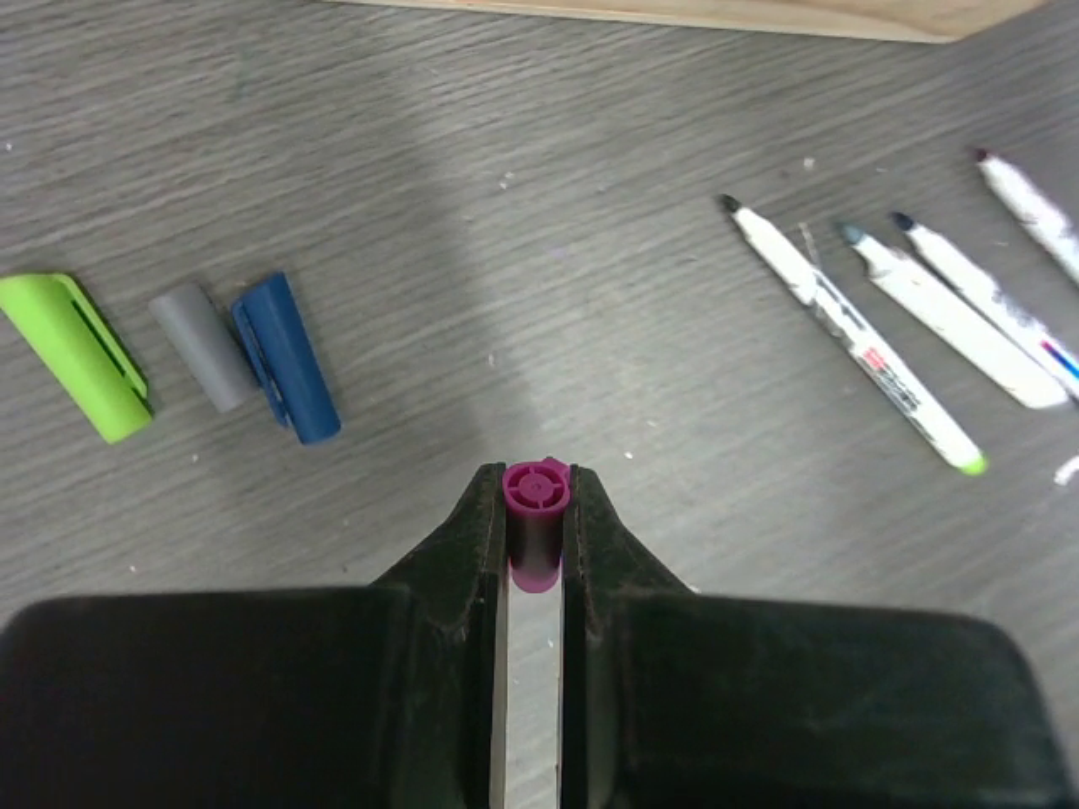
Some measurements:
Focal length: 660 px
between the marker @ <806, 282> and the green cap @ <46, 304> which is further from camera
the marker

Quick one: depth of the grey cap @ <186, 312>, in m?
The grey cap @ <186, 312> sits about 0.151 meters away.

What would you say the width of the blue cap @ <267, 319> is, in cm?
That'd be about 1.4 centimeters.

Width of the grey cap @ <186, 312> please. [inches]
0.5 inches, roughly.

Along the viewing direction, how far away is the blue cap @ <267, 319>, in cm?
15.6 centimeters or so.

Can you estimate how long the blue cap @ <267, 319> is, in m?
Around 0.040 meters, longest side.

